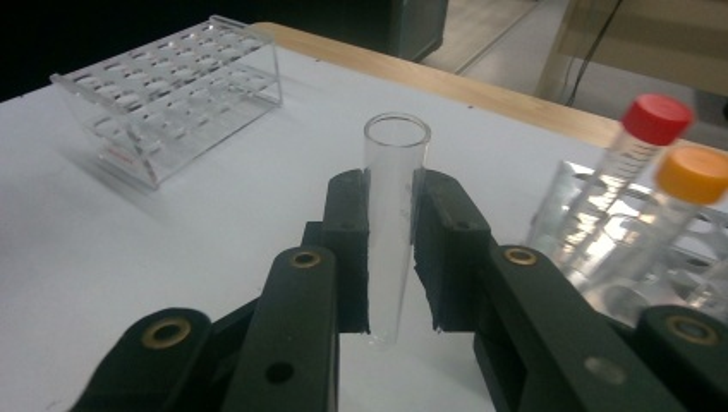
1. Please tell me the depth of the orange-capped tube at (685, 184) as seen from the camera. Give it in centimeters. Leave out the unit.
12.5
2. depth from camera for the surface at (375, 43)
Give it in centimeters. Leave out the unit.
148.4
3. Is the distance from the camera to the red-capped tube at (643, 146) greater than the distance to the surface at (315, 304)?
yes
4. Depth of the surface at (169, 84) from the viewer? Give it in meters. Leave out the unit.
0.274
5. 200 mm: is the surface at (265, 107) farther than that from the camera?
yes
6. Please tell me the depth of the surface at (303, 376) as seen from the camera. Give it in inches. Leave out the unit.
1.9
